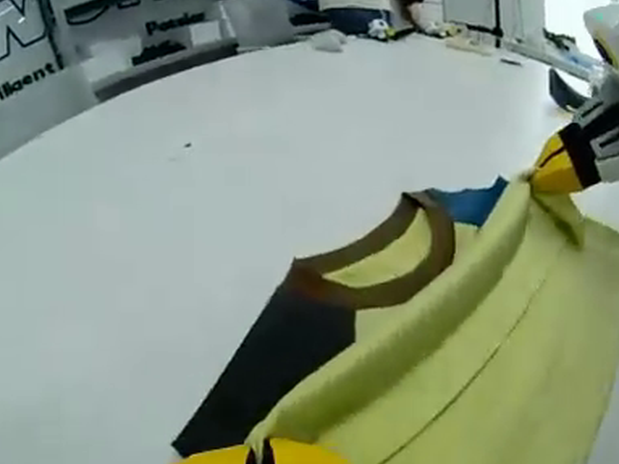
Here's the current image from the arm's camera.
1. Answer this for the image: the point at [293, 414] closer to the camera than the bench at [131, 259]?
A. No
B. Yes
B
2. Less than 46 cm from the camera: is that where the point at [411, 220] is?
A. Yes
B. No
A
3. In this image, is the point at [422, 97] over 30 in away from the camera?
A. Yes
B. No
B
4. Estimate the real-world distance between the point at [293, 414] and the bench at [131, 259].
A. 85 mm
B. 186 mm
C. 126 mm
B
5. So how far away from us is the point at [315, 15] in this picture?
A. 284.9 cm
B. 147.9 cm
A
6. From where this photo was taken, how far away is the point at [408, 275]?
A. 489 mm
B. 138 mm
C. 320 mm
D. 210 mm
D
